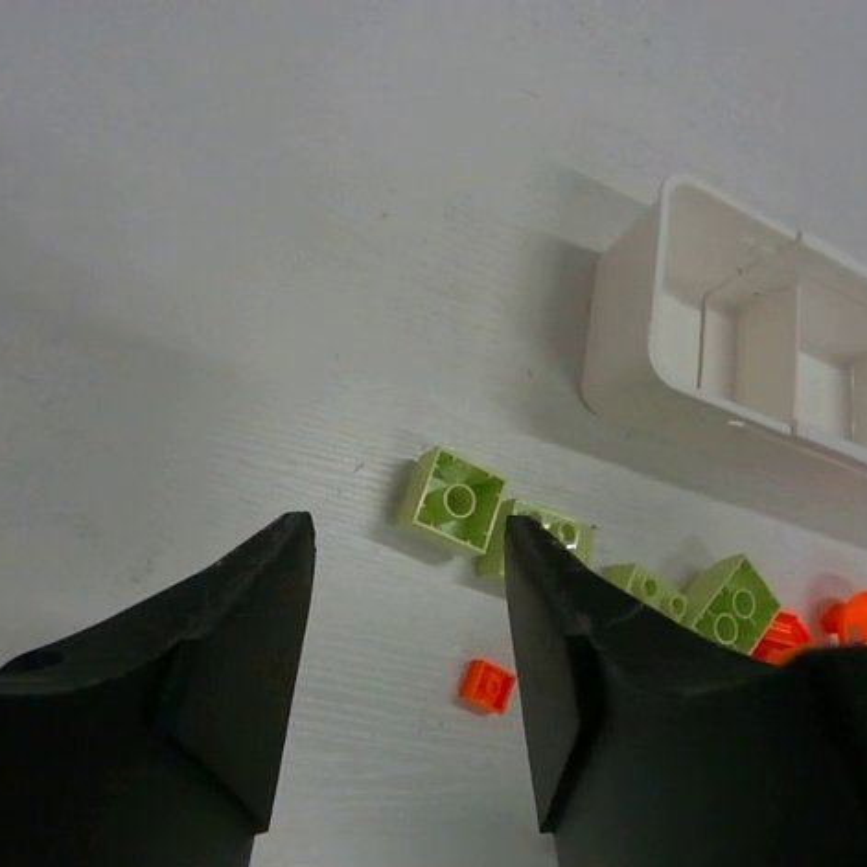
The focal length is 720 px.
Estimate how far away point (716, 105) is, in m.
0.41
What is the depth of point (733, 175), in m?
0.41
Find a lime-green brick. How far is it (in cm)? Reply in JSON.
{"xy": [733, 608], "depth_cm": 31.5}
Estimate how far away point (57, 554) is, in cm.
23.1
